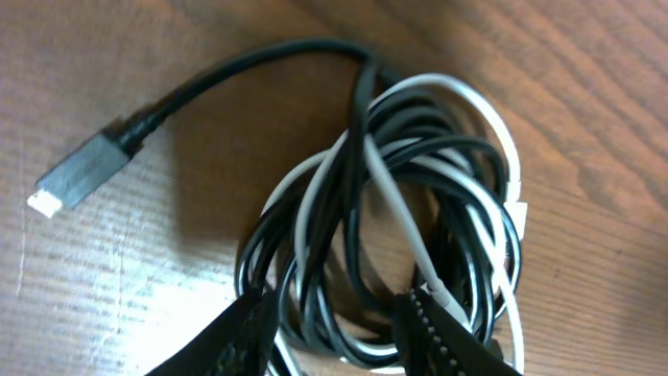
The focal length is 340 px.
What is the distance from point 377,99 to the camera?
0.11 meters

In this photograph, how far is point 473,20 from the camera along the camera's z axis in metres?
0.12

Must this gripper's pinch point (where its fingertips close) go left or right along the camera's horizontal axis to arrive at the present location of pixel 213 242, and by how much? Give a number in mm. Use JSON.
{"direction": "left", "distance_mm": 39}

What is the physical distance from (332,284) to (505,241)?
0.07m

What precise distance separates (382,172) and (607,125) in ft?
0.39

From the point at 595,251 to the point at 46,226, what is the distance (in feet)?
0.73

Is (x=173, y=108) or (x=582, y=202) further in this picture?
(x=582, y=202)

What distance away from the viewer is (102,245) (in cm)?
10.0

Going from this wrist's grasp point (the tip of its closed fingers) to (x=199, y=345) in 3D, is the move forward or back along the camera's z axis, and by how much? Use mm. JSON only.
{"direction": "back", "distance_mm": 32}

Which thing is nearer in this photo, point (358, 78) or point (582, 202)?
point (358, 78)

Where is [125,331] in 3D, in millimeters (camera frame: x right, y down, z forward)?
(-68, 46, 108)

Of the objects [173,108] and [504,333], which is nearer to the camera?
[173,108]

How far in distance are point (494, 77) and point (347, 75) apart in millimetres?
58

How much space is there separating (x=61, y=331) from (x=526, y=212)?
17.5 centimetres

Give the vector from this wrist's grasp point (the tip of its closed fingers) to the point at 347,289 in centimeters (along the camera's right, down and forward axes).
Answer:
(0.5, 0.4, 3.2)

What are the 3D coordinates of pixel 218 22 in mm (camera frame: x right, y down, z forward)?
(-34, -48, 97)

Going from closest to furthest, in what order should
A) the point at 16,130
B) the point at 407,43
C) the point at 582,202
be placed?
the point at 16,130 → the point at 407,43 → the point at 582,202

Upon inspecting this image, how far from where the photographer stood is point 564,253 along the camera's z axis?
158mm

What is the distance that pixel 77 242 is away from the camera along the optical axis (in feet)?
0.32

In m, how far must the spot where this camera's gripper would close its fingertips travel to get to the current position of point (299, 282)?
0.02

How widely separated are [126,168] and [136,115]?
0.02 metres

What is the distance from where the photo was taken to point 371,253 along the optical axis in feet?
0.42

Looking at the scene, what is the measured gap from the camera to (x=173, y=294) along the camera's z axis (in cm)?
11.0

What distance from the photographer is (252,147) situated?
107mm

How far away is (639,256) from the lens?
17.5 centimetres

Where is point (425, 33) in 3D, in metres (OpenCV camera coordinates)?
(0.030, -0.053, 0.115)

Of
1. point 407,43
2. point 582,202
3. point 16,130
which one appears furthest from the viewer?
point 582,202
